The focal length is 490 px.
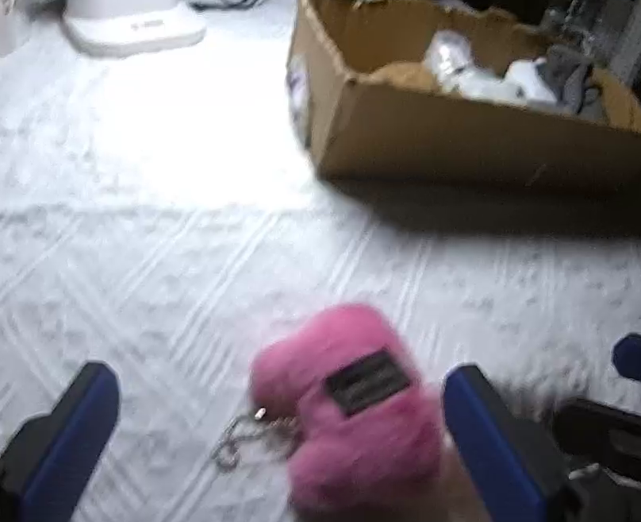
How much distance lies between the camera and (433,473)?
14.2 cm

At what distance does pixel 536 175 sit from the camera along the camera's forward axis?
0.290m

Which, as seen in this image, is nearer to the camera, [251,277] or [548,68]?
[251,277]

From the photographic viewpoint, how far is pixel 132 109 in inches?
10.33

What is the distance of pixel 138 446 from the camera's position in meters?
0.146

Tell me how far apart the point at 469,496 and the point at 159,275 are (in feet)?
0.501

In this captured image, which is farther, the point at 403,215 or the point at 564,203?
the point at 564,203

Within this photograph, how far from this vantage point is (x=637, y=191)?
35.6 centimetres

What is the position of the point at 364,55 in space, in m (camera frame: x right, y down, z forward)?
(0.034, -0.147, 0.328)

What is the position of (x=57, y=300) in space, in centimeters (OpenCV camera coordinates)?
(-10.4, 1.7, 17.2)

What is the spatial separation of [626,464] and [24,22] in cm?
42.8

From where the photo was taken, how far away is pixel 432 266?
23.7 centimetres

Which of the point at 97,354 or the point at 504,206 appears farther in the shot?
the point at 504,206

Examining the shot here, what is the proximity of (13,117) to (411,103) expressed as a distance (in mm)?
222

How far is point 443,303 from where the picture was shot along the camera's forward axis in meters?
0.223

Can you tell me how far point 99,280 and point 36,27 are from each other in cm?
27.0

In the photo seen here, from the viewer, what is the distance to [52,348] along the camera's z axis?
15.9 cm

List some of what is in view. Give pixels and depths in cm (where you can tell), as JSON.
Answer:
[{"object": "desk", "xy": [136, 240], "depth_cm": 20.2}, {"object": "thin metal chain", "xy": [284, 429]}, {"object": "cardboard box", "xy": [448, 128], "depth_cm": 24.0}]
